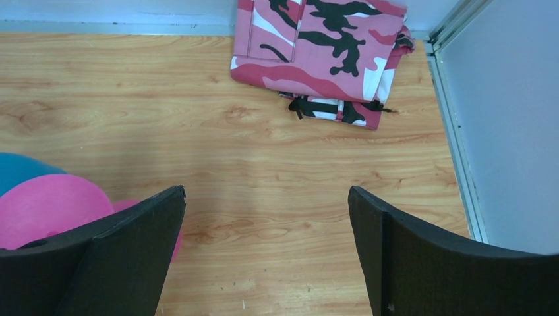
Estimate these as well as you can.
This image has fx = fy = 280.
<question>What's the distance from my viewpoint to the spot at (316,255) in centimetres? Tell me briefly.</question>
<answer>I'd say 40.8 centimeters.</answer>
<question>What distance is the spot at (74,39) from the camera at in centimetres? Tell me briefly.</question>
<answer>Around 46.2 centimeters.</answer>
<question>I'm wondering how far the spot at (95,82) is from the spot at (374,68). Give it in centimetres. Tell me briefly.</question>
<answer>About 43.0 centimeters apart.</answer>
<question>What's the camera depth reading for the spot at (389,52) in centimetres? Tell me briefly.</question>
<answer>It's 41.8 centimeters away.</answer>
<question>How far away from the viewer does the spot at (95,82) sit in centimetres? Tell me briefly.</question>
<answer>Around 44.5 centimeters.</answer>
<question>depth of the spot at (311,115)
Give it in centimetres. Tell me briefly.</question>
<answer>The depth is 45.9 centimeters.</answer>
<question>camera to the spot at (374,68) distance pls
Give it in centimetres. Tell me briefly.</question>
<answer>41.3 centimeters.</answer>
